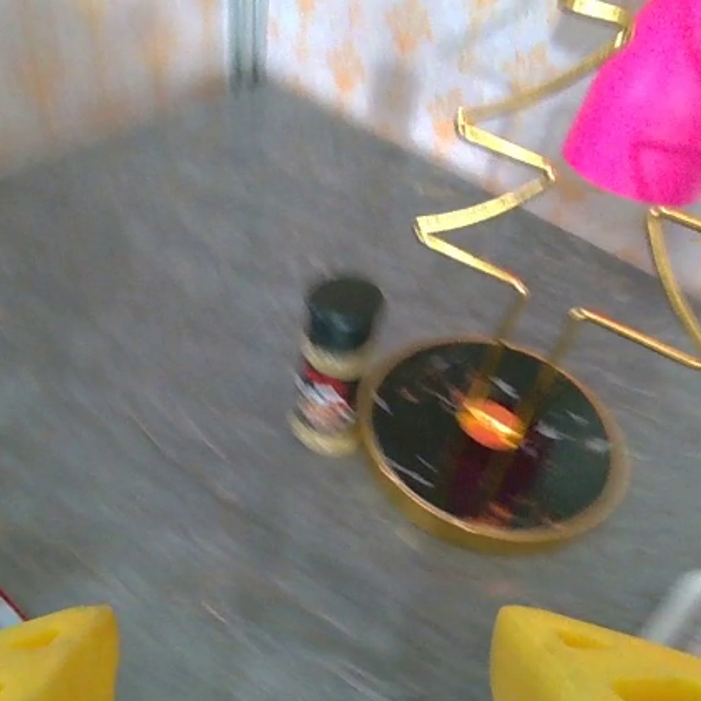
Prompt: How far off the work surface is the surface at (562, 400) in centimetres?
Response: 2.0 cm

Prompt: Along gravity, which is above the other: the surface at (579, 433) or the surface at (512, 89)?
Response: the surface at (512, 89)

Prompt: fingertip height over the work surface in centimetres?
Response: 21.9 cm

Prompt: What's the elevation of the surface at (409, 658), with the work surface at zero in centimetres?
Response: 0.0 cm

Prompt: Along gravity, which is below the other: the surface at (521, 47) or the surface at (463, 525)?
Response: the surface at (463, 525)

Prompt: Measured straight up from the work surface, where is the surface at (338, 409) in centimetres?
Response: 3.8 cm

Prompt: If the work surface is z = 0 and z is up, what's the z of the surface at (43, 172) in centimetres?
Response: 0.0 cm

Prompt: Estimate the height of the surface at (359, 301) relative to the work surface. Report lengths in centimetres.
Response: 10.3 cm

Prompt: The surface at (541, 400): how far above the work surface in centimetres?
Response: 2.0 cm

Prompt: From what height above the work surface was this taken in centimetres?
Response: 31.1 cm

